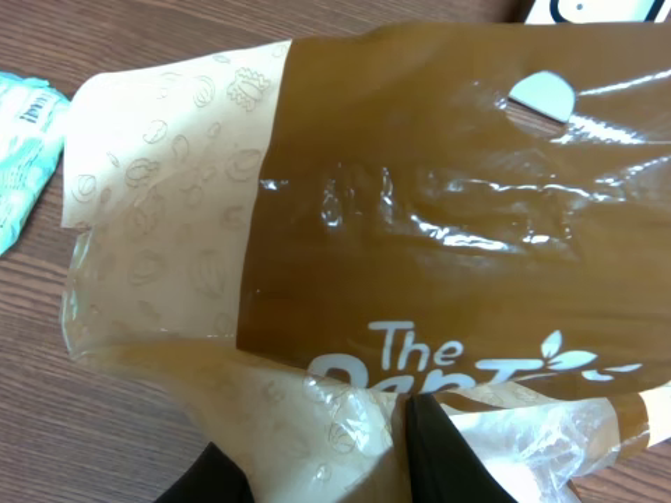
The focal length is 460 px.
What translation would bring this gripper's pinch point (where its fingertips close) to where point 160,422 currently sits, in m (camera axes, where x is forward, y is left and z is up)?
(0.211, 0.118, -0.082)

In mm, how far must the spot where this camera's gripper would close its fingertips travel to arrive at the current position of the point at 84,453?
279

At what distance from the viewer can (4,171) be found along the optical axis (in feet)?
0.956

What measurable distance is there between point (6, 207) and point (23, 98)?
0.076 m

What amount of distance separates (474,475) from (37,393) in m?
0.327

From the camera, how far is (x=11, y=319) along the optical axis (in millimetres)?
302

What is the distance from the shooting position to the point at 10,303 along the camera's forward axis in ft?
0.994

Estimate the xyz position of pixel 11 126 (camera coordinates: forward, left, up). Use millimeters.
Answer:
(297, 213, 82)

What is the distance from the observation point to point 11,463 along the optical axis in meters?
0.291

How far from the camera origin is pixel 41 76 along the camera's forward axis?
1.068 feet

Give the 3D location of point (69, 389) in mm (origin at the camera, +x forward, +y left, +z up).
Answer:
(301, 177, -92)

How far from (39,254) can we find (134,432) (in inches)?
5.40

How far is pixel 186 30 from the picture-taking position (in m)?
0.344

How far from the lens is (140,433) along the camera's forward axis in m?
0.303

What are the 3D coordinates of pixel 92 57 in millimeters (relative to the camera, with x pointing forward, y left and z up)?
(332, 178, 142)

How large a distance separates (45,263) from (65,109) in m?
0.105

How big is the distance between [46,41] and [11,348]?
0.723 ft

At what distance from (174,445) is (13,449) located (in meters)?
0.101

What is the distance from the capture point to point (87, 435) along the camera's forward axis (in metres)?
0.299

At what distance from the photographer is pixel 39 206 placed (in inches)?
12.35
